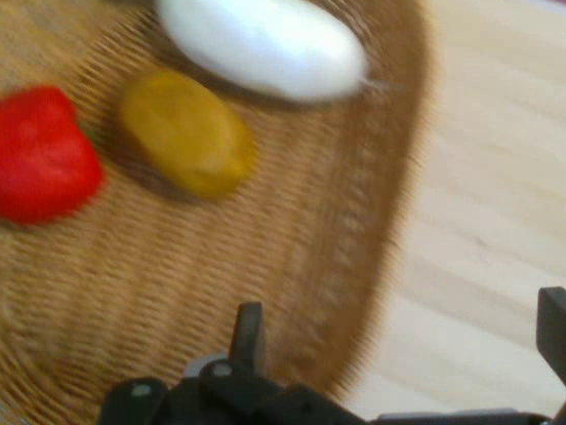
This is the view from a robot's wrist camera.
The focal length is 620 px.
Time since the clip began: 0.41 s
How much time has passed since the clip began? 0.41 s
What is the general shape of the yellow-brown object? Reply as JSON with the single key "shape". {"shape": "oval"}
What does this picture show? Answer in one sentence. A blurry close view of a woven basket on a pale wooden surface, holding a red pepper-like object, a yellow-brown potato-like object and a long white vegetable-like object, with black gripper fingers at the bottom and right edges.
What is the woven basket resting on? A pale wooden surface
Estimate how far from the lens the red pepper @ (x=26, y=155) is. 31.9 cm
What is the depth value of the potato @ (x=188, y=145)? 32.8 cm
